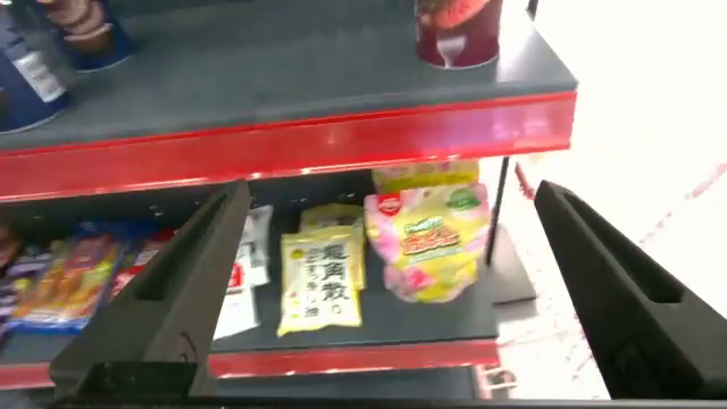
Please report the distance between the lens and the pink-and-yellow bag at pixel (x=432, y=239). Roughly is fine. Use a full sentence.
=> Measured from the camera, the pink-and-yellow bag at pixel (x=432, y=239) is 21 in away.
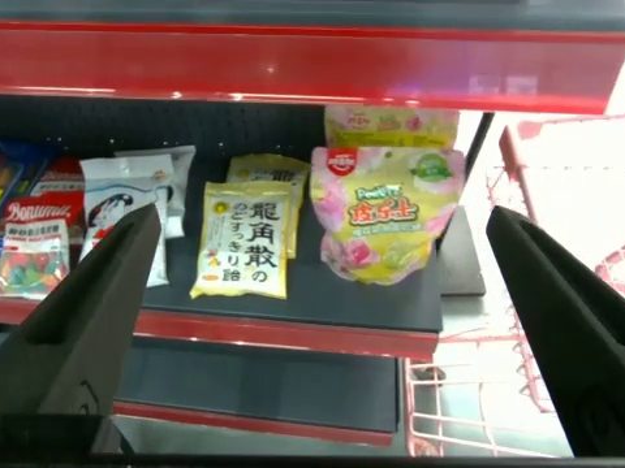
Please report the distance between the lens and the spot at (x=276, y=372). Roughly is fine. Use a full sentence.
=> Measured from the camera, the spot at (x=276, y=372) is 37 in away.
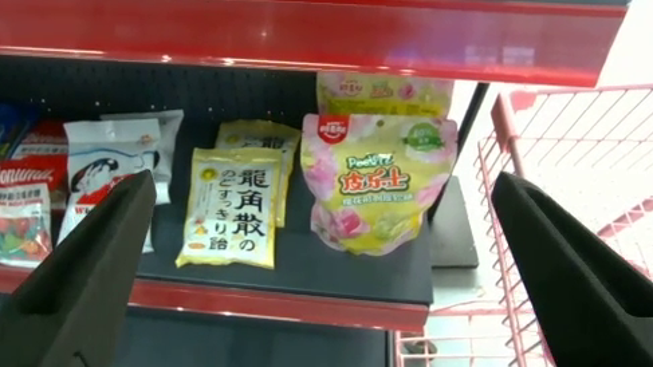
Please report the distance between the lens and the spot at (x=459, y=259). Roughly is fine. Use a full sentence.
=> Measured from the camera, the spot at (x=459, y=259) is 45 in away.
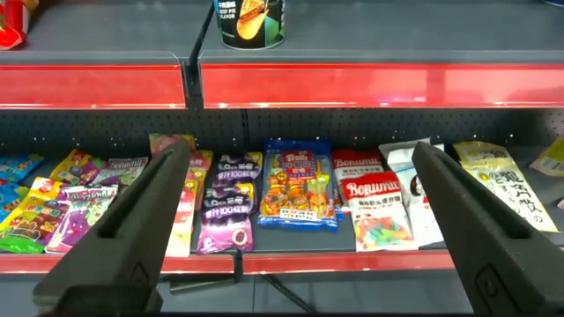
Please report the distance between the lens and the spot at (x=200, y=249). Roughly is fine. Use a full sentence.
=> Measured from the camera, the spot at (x=200, y=249) is 22 in away.
